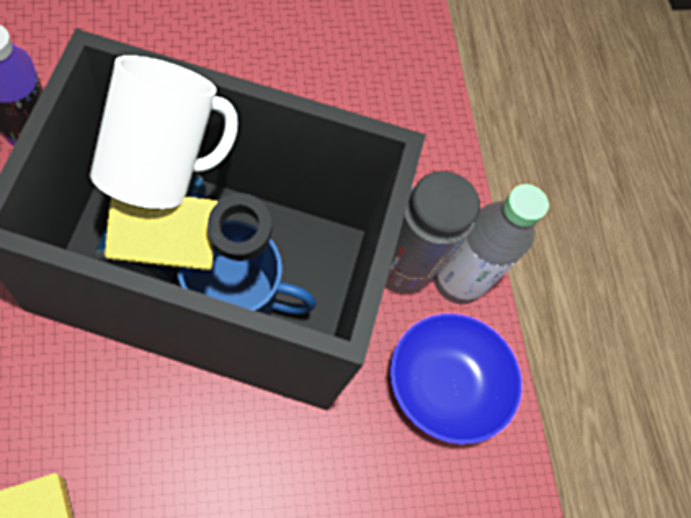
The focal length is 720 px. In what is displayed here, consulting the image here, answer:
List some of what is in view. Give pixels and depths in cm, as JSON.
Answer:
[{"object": "bottle", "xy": [492, 245], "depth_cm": 61.5}, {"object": "mug", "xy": [156, 133], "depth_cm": 51.2}, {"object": "sponge", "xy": [160, 234], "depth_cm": 57.2}]

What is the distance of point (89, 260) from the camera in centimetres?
50.0

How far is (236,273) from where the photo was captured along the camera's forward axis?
27.15 inches

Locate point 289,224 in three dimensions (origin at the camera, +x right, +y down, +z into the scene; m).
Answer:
(-0.057, -0.035, 0.725)

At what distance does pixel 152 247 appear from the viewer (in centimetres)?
57.0

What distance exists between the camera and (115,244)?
0.56 m

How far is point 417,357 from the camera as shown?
69.0 cm

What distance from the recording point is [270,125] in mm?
608

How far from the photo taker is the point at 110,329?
0.61 meters

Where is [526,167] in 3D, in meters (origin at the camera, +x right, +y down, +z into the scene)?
(0.368, -0.188, 1.548)

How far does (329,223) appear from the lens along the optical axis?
73.3cm
